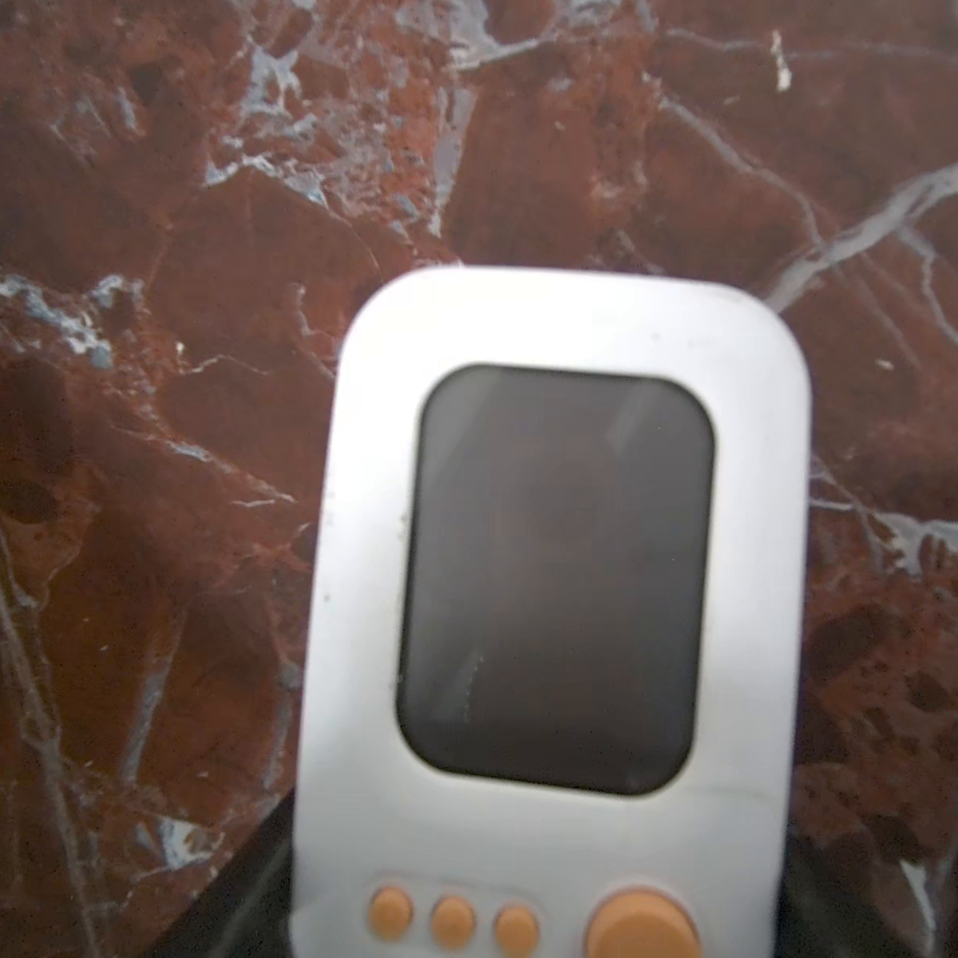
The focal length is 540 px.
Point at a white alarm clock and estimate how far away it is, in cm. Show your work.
Pixel: (548, 710)
Endpoints: (312, 607), (798, 636)
Apparent span = √((798 - 312)² + (636 - 607)²) = 487 px
True span ≈ 6.8 cm
Depth = focal length · true span / apparent span = 540 · 6.8 / 487 = 7.5 cm
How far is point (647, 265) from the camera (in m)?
0.114
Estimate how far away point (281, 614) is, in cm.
11.6
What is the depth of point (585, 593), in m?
0.076
